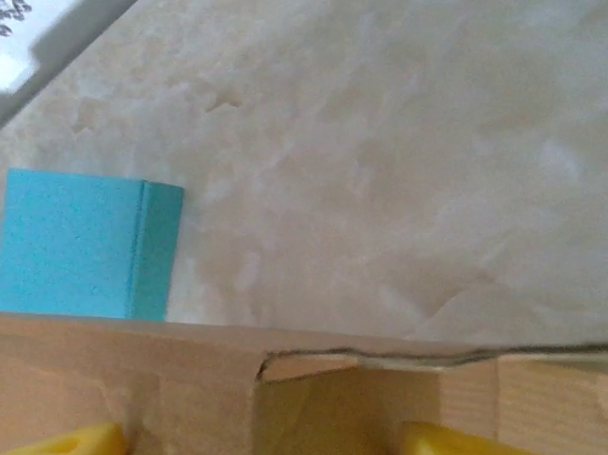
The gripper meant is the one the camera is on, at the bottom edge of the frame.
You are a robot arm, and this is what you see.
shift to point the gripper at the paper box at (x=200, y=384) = left by 1 cm; up by 2 cm
